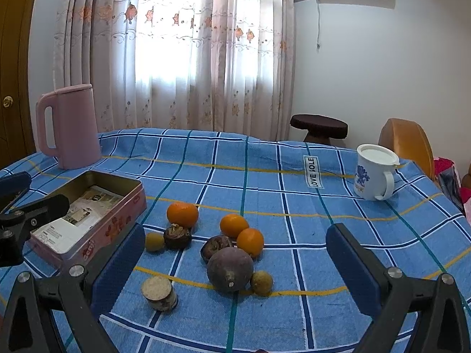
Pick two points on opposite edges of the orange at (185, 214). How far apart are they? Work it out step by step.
Physical size: about 4.7 cm
Edge pixels: (166, 210), (198, 218)
Size in the image = sqrt((198 - 166)^2 + (218 - 210)^2) = 33 px
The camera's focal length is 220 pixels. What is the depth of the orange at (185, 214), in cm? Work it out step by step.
Distance from the camera = focal length * physical size / size in the image = 220 * 4.7 / 33 = 31.3 cm
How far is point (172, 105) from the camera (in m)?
1.37
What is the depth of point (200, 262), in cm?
25.2
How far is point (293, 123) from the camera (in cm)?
210.5
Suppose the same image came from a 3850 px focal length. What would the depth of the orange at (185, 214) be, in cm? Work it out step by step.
Distance from the camera = focal length * physical size / size in the image = 3850 * 4.7 / 33 = 548.3 cm
